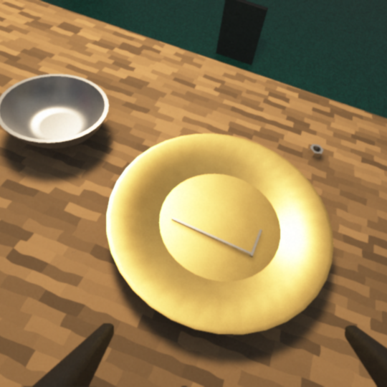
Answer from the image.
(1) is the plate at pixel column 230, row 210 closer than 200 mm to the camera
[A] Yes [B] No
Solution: [B]
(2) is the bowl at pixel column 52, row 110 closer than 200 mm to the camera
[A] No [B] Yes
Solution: [A]
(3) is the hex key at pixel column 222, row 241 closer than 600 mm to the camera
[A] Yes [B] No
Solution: [A]
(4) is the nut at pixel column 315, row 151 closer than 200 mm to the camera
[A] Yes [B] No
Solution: [B]
